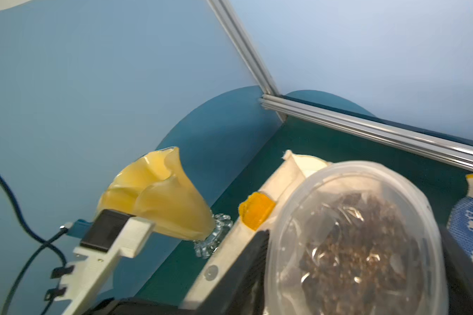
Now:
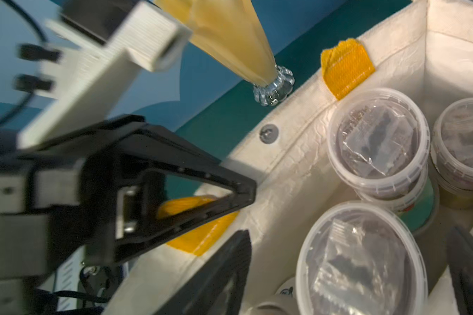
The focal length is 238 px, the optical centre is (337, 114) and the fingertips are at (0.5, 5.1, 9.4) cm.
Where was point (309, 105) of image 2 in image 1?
[237, 242]
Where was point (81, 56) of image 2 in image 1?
[87, 264]
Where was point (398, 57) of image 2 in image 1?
[288, 190]
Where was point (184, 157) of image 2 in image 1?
[153, 309]
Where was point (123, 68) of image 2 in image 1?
[115, 261]
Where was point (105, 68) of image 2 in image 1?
[106, 265]
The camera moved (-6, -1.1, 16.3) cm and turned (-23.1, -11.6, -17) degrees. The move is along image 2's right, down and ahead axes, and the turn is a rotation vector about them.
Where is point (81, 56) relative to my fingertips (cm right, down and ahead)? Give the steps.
Match in image 1: (87, 264)
Lens distortion: small
With the camera's turn undone = (87, 264) rotated by (23.1, 11.6, 17) degrees = (175, 88)
Disparity in x = 175 - 81 = 94 px
Pixels from centre = 175 - 337 = -162 px
Depth = (focal length × move right - pixels from centre × move ahead) / disparity = (238 × (-6) - (-162) × 16.3) / 94 = (-1428 - (-2640.6)) / 94 = 1212.6 / 94 = 12.9 cm
Right of the camera ≈ -14.0 cm
Down from the camera ≈ -2.9 cm
From the fingertips = (right, down, depth) - fingertips = (-14.0, -2.9, 12.9) - (0.5, 5.1, 9.4) = (-14.5, -8.0, 3.5) cm
Would closing now pinch that exact spot? no
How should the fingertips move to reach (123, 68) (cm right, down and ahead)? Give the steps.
Match in image 1: (115, 261)
Lens distortion: small
With the camera's turn undone = (115, 261) rotated by (23.1, 11.6, 17) degrees = (193, 93)
Disparity in x = 193 - 123 = 70 px
Pixels from centre = 193 - 337 = -144 px
Depth = (focal length × move right - pixels from centre × move ahead) / disparity = (238 × (-6) - (-144) × 16.3) / 70 = (-1428 - (-2347.2)) / 70 = 919.2 / 70 = 13.1 cm
Right of the camera ≈ -11.9 cm
Down from the camera ≈ -2.3 cm
From the fingertips = (right, down, depth) - fingertips = (-11.9, -2.3, 13.1) - (0.5, 5.1, 9.4) = (-12.4, -7.4, 3.7) cm
Would closing now pinch that exact spot? no
